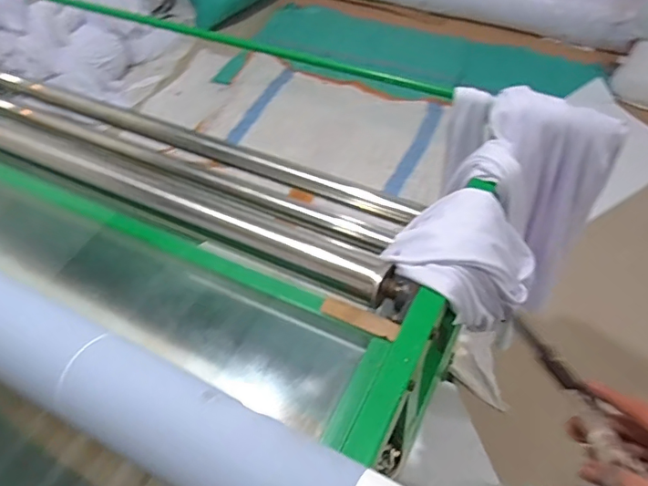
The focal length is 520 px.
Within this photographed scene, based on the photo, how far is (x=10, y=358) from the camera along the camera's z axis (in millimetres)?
619

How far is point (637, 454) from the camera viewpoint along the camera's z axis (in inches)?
17.58

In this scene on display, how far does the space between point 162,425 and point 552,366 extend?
403 mm

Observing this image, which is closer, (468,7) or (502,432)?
(502,432)

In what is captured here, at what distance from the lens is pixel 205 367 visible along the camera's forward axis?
1.144 meters

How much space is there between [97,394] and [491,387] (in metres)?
1.124

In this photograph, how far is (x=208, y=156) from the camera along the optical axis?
1.113 meters

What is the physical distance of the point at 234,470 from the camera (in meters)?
0.548

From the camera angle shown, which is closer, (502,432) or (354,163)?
(502,432)

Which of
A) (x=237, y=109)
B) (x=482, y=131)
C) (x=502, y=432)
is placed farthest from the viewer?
(x=237, y=109)

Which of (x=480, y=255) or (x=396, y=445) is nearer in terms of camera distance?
(x=480, y=255)

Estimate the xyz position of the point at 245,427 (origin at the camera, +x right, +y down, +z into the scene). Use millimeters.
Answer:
(-86, 203, 574)

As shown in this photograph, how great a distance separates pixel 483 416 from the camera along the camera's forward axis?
1409 millimetres

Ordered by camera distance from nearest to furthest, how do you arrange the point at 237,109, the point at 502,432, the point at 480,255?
1. the point at 480,255
2. the point at 502,432
3. the point at 237,109

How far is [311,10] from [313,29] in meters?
0.076

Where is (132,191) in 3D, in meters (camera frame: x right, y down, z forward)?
(-0.347, -0.094, 0.950)

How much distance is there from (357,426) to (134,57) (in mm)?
2258

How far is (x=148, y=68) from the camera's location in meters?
2.416

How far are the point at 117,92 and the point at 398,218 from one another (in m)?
1.788

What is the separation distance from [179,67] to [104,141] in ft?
4.871

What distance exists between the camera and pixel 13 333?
2.077ft

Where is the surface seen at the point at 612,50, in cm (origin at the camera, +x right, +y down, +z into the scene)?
(126.4, -84.1, 225.9)

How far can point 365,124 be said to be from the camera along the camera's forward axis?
6.927ft
